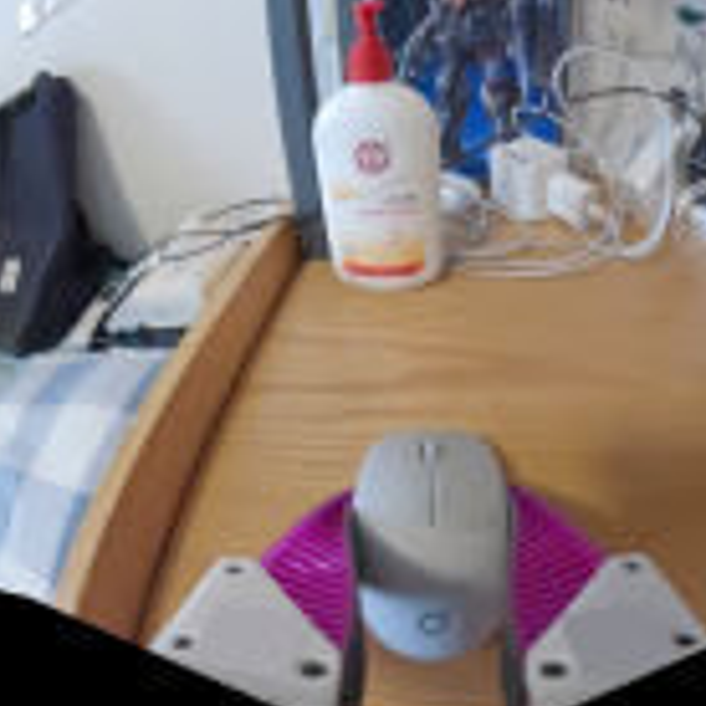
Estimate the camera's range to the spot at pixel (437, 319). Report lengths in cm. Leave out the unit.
30.1
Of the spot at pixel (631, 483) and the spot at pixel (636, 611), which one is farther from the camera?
spot at pixel (631, 483)
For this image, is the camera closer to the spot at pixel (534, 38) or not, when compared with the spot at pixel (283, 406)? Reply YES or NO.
NO
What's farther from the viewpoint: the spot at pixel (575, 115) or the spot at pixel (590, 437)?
spot at pixel (575, 115)
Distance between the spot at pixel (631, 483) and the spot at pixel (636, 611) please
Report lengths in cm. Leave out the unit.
14.1
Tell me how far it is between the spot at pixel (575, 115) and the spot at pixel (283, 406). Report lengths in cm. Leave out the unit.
45.0
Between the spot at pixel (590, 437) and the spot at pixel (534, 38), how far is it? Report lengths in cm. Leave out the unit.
35.9
